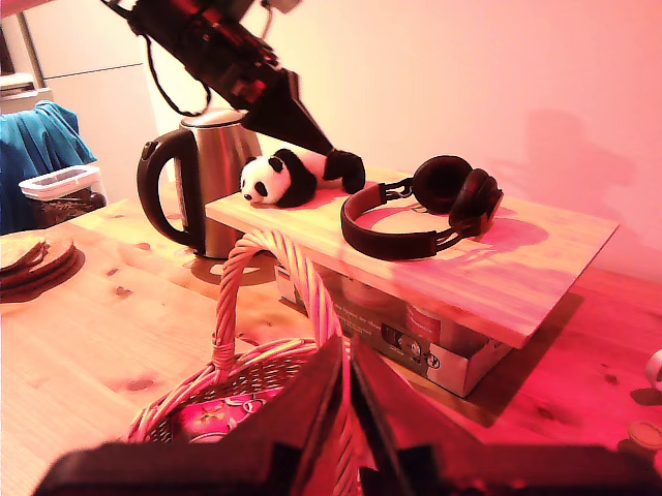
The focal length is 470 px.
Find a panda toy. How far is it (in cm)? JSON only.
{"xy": [283, 180], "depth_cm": 64.9}
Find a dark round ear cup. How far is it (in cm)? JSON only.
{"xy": [440, 178], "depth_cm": 60.0}
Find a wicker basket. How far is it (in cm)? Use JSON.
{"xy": [267, 367], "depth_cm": 40.6}
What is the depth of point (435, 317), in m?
0.502
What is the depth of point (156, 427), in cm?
34.4
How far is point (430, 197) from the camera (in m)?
0.602
